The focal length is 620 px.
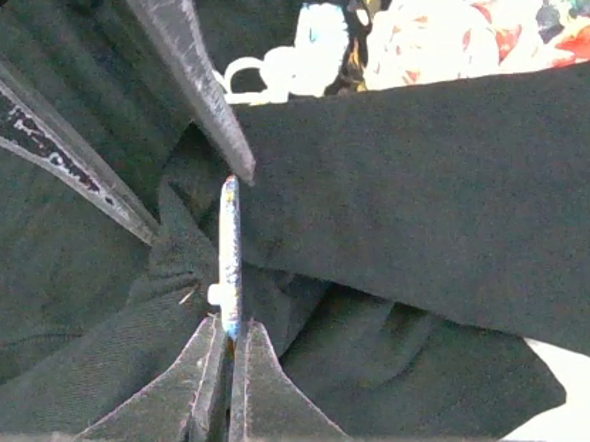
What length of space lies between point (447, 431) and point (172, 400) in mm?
199

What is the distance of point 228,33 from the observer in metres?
0.275

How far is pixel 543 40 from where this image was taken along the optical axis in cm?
26.4

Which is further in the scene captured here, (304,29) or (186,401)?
(304,29)

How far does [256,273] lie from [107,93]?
0.373ft

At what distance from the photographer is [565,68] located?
228 millimetres

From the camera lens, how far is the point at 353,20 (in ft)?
0.835

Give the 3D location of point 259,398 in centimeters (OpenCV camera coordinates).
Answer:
(-0.5, 2.7, 9.1)

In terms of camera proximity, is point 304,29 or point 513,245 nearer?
point 513,245

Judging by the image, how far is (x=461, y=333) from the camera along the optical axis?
0.855 feet

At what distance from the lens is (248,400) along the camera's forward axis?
3.54 inches

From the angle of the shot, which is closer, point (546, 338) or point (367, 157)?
point (367, 157)

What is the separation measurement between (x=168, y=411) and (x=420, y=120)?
6.17 inches

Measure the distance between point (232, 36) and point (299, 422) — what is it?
222 mm

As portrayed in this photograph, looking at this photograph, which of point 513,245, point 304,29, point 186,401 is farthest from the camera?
point 304,29

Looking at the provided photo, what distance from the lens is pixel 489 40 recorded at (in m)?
0.266

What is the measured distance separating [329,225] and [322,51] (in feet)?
0.251

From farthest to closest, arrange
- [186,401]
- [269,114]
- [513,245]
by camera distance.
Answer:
1. [513,245]
2. [269,114]
3. [186,401]

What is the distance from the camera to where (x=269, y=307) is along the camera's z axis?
0.217m

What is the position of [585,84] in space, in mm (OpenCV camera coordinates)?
(99, -47, 221)

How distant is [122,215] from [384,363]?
128 mm

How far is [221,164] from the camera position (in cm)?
19.2

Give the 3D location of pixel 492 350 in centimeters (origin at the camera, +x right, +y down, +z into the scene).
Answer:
(8.2, 5.4, 25.9)
